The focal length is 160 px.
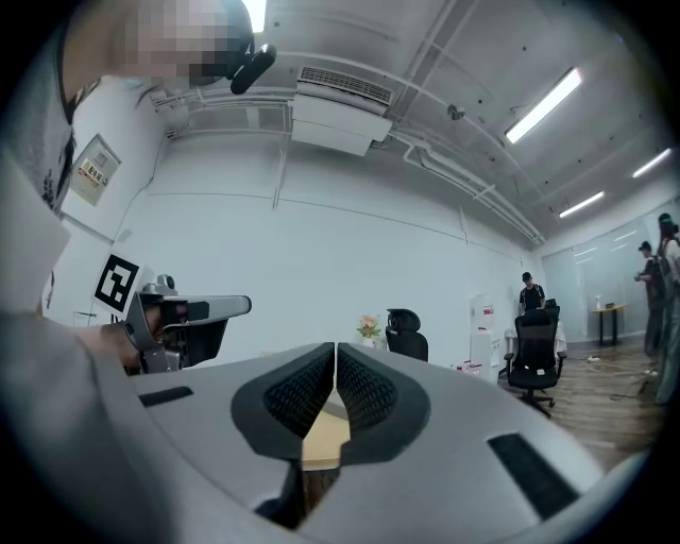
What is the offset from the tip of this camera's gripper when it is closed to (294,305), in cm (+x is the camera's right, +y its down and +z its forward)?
(-34.5, 26.6, 114.7)

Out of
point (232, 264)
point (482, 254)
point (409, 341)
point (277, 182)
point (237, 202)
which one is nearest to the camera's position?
point (409, 341)

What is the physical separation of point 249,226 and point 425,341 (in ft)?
5.32

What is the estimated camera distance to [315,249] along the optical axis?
4.666 feet

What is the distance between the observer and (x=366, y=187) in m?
1.78

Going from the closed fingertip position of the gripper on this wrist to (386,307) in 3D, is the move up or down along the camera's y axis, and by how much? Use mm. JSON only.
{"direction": "down", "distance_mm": 336}

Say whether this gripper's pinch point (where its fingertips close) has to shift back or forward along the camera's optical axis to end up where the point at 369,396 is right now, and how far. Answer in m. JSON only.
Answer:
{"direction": "back", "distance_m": 0.037}

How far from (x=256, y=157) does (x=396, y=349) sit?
2.37 m

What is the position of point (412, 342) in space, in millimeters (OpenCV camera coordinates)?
(475, 489, 912)

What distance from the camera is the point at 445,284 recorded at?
5.590ft

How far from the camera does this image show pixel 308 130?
4.459ft

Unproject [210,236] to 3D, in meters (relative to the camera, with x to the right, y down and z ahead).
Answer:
(-1.145, -0.267, 1.208)

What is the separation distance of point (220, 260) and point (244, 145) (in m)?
1.47

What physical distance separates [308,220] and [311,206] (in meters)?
0.17

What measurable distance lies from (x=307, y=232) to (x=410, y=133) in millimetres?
1608

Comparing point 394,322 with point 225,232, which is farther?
point 225,232

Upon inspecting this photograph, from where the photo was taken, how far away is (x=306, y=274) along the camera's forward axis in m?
1.34

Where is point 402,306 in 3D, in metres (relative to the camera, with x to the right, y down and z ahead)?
(0.626, 0.397, 1.486)

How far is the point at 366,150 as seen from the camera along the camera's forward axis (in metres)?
1.57

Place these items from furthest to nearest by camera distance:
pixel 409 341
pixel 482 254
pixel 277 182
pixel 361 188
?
pixel 482 254 → pixel 361 188 → pixel 277 182 → pixel 409 341

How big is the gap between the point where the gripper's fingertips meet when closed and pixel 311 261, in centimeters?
130.0

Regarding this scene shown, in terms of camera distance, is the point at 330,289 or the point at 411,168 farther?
the point at 411,168

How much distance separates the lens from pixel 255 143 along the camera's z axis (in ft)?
5.06

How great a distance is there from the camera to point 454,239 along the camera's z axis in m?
1.95

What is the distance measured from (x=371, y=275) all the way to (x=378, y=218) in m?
0.66

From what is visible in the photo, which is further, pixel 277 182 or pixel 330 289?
pixel 277 182

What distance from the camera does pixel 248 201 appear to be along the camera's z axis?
137.9 centimetres
